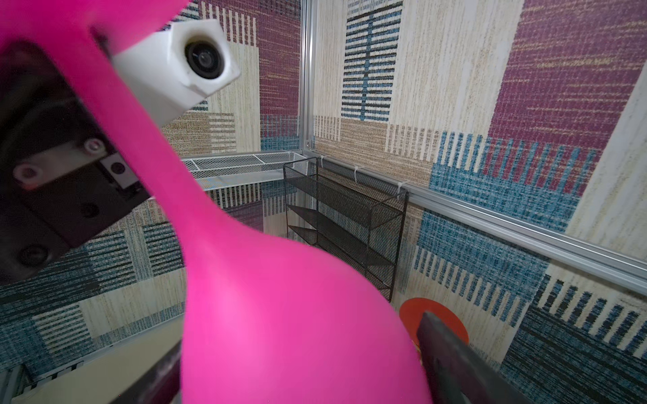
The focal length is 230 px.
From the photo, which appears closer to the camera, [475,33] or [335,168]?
[475,33]

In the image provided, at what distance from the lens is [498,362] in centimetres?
45.1

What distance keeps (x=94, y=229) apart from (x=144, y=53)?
92 mm

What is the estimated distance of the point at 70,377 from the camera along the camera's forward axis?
0.48m

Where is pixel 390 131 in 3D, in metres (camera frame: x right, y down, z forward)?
(0.164, -0.148, 0.532)

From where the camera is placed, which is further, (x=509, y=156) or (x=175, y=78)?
(x=509, y=156)

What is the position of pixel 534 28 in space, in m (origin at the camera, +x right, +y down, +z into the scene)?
(0.300, -0.224, 0.318)

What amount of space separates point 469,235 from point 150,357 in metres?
0.75

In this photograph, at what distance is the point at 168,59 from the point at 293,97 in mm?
624

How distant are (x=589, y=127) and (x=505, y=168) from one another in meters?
0.10

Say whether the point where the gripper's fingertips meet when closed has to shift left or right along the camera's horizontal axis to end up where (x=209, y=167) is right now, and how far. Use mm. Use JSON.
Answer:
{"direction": "left", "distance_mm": 281}

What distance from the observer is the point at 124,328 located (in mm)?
605

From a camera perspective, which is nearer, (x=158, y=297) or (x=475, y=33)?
(x=475, y=33)

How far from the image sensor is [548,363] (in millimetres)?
392

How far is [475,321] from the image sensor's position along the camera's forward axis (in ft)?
1.55

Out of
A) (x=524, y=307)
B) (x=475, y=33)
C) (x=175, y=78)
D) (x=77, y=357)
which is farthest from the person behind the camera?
(x=77, y=357)

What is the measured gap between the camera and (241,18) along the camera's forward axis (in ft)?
1.84

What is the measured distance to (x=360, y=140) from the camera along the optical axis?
0.61 meters

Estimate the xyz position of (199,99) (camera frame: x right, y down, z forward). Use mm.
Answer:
(-76, -60, 145)

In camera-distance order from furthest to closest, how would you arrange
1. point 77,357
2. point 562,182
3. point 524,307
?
point 77,357 → point 524,307 → point 562,182

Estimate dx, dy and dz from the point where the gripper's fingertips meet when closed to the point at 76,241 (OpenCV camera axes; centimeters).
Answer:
(-10.9, -3.3, 0.8)

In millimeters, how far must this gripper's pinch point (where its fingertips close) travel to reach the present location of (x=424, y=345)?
43

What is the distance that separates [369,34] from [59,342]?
979 millimetres

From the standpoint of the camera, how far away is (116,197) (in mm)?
114

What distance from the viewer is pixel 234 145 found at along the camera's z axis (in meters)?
0.65

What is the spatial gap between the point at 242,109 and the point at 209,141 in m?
0.12

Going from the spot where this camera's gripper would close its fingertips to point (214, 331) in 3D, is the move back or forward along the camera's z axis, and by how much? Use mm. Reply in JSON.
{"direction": "back", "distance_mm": 39}
